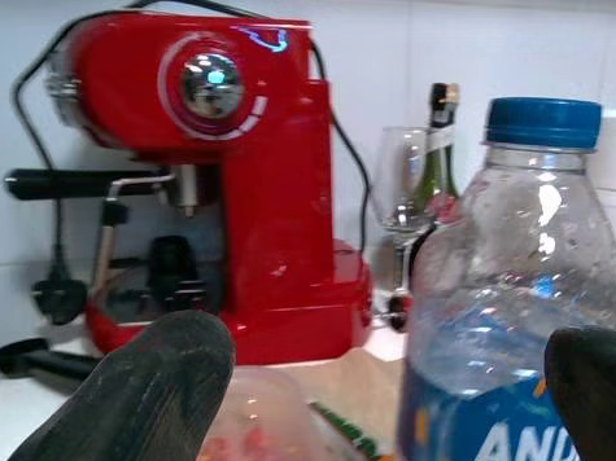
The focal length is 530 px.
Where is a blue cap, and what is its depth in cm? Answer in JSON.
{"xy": [553, 122], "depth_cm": 13.7}
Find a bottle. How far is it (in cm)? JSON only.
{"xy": [527, 267], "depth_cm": 14.4}
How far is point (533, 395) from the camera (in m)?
0.14
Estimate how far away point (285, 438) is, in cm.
28.4
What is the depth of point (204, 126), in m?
0.40
